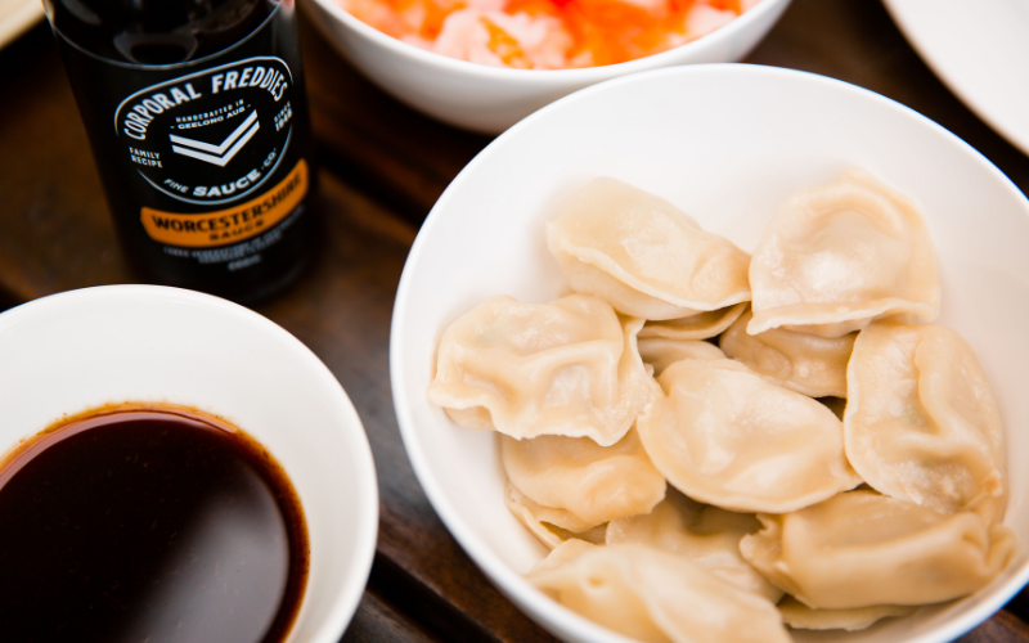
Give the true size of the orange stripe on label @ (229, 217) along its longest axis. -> approximately 4.5 centimeters
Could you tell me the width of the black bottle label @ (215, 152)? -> approximately 5.0 centimeters
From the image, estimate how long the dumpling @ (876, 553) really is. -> approximately 6.4 centimeters
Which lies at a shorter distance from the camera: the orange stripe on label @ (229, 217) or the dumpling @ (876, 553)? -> the dumpling
